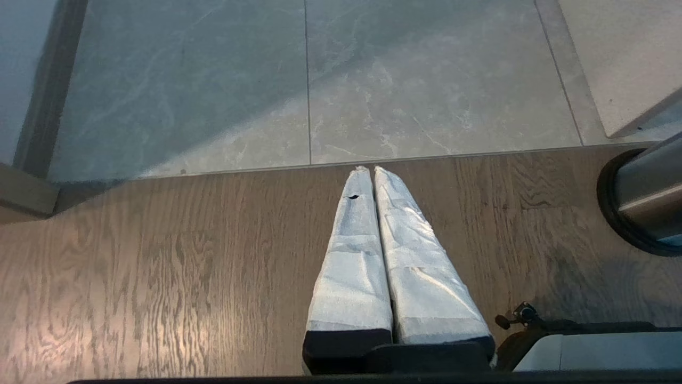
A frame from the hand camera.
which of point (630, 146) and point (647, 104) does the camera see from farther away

point (630, 146)

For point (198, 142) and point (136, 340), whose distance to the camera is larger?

point (198, 142)

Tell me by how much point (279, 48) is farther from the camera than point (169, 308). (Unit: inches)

8.0 inches

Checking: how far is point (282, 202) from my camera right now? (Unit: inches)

29.2 inches

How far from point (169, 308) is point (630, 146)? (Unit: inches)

41.0 inches

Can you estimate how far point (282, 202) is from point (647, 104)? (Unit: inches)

29.4 inches

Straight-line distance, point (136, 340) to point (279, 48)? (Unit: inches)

28.8 inches

